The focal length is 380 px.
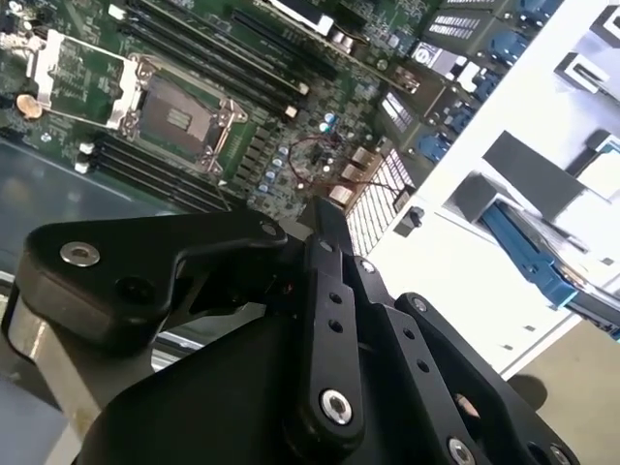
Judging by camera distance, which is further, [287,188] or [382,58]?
[287,188]

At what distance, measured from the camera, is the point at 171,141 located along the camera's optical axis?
0.337 metres

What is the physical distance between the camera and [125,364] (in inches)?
2.66

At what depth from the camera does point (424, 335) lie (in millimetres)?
107

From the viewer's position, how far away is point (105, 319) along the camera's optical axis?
63 mm

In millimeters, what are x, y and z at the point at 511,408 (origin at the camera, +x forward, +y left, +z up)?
(85, -45, -39)

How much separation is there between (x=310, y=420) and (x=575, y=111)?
389mm

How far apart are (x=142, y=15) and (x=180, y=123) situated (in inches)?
3.27

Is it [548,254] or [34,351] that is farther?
[548,254]

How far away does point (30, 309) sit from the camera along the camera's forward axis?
0.068 m

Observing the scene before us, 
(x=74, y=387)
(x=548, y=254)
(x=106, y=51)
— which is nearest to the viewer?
(x=74, y=387)

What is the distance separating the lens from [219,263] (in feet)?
0.308

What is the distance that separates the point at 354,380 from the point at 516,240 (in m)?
0.286

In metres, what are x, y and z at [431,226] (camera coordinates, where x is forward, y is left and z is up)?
(0.407, -0.130, 0.006)

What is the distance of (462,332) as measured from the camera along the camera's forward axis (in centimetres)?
49.4

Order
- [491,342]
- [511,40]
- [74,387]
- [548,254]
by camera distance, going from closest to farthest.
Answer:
[74,387] → [511,40] → [548,254] → [491,342]

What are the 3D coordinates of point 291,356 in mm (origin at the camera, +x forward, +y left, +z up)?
(78, 4, -26)

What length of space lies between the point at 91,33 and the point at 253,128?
0.142 m

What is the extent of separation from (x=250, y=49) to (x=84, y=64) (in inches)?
5.35

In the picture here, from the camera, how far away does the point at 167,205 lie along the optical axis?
37.1 cm

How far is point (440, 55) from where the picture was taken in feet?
0.797

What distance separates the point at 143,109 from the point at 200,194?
0.087 metres
